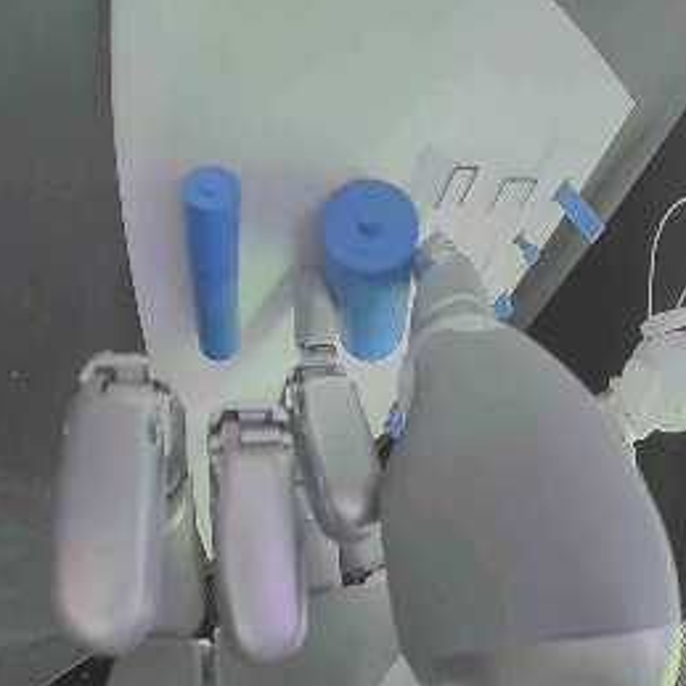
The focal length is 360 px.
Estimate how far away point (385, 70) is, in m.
0.09
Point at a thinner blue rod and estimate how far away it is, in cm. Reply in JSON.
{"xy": [210, 258], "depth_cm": 7.8}
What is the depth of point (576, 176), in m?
0.27
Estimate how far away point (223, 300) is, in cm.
9.0
